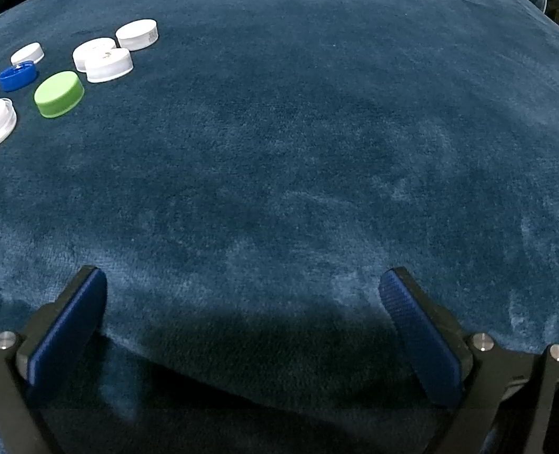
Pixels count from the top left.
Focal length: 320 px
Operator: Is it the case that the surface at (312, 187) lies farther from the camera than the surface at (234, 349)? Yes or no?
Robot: Yes.
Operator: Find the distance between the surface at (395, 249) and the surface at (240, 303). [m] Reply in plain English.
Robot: Somewhere around 0.057m.
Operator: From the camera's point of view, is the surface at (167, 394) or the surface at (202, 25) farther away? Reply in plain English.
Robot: It's the surface at (202, 25).
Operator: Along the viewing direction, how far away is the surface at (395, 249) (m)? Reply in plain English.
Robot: I'd say 0.112m.
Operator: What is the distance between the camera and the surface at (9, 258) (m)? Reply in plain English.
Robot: 0.098m from the camera.
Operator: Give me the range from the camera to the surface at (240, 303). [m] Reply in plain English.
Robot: Estimated at 0.100m.
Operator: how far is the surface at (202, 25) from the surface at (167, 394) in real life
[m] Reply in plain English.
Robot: It comes to 0.229m.
